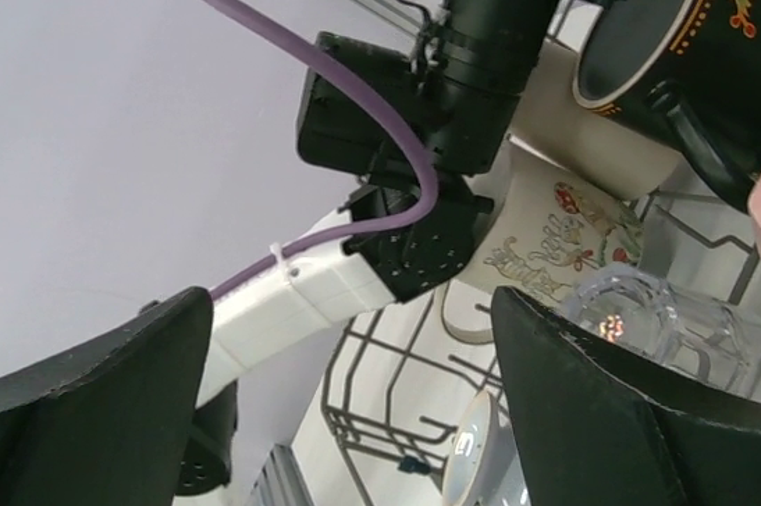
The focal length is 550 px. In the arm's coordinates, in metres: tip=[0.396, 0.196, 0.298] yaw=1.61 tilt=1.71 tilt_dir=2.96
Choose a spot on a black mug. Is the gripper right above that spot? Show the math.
Black mug: pixel (697, 35)
Going straight down, the gripper lands: right of the image
Error right in the image ≈ 0.113 m, after correcting for the viewing angle (in raw pixels, the point is left of the landing spot)
Error up in the image ≈ 0.154 m
Image right, in the arm's axes = (cos(yaw), sin(yaw)) = (cos(1.61), sin(1.61)) = (-0.039, 0.999)
Image up, in the arm's axes = (-sin(yaw), cos(yaw)) = (-0.999, -0.039)
Move = error right · image right + error up · image up = 0.113 · (-0.039, 0.999) + 0.154 · (-0.999, -0.039) = (-0.158, 0.107) m
Goal = tip + move = (0.396, 0.196) + (-0.158, 0.107) = (0.238, 0.303) m
Length of the move = √((-0.158)² + 0.107²) = 0.191 m
Lined up (within 0.02 m)? 0.191 ≥ 0.02, so no
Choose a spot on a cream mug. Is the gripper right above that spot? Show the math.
Cream mug: pixel (553, 253)
Going straight down, the gripper lands: right of the image
Error right in the image ≈ -0.029 m
Error up in the image ≈ 0.168 m
Image right, in the arm's axes = (cos(yaw), sin(yaw)) = (cos(1.61), sin(1.61)) = (-0.039, 0.999)
Image up, in the arm's axes = (-sin(yaw), cos(yaw)) = (-0.999, -0.039)
Move = error right · image right + error up · image up = -0.029 · (-0.039, 0.999) + 0.168 · (-0.999, -0.039) = (-0.167, -0.036) m
Goal = tip + move = (0.396, 0.196) + (-0.167, -0.036) = (0.229, 0.160) m
Length of the move = √((-0.167)² + (-0.036)²) = 0.171 m
Lined up (within 0.02 m)? 0.171 ≥ 0.02, so no
